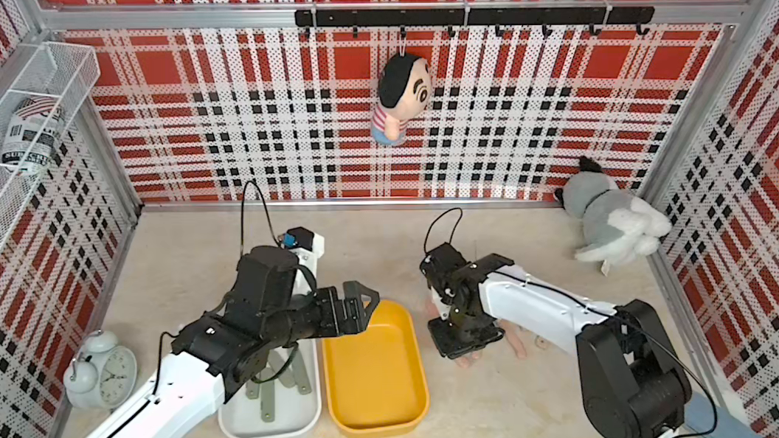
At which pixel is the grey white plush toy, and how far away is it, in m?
(620, 227), 1.041 m
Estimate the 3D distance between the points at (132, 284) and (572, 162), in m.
0.983
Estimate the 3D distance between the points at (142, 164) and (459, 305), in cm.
81.1
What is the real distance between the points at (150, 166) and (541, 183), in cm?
88.5
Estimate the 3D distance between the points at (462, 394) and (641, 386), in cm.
42.5
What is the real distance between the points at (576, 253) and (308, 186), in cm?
61.0
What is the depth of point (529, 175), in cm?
124.8
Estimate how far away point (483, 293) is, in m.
0.704
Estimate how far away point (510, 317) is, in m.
0.685
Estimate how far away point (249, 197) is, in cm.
128.3
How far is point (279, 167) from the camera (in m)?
1.220
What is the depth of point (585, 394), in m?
0.571
